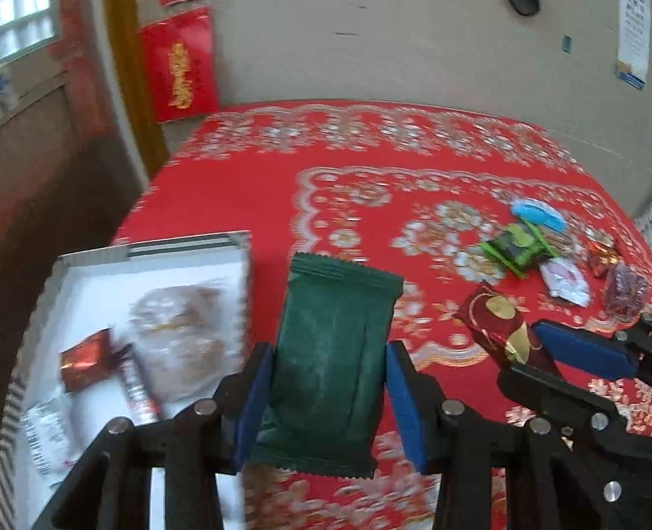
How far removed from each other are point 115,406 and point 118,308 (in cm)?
9.9

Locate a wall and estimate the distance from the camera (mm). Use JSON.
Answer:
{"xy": [381, 29], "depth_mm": 492}

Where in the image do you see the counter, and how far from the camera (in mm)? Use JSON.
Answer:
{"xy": [243, 197], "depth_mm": 351}

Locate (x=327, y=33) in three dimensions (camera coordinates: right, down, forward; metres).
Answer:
(0.003, -0.487, 0.503)

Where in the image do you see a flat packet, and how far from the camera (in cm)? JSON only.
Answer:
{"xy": [332, 361], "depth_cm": 11.6}

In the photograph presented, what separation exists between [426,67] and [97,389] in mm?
777

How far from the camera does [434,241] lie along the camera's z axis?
0.301m

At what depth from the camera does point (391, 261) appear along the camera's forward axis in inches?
11.10

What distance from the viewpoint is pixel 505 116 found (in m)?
0.612

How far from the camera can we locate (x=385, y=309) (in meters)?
0.128

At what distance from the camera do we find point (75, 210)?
1.416ft

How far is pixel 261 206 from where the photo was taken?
338mm

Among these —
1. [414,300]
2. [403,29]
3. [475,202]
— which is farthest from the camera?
[403,29]

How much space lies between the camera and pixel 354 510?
0.467 ft

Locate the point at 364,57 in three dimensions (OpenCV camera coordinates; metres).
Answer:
(0.082, -0.450, 0.542)

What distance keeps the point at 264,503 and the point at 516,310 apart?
0.181 m

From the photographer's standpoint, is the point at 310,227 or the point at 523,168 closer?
the point at 310,227

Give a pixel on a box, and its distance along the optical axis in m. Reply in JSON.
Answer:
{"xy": [144, 252], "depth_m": 0.254}

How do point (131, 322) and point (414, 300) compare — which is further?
point (414, 300)

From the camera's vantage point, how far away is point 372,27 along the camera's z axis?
1.607ft

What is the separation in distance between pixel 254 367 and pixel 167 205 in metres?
0.326
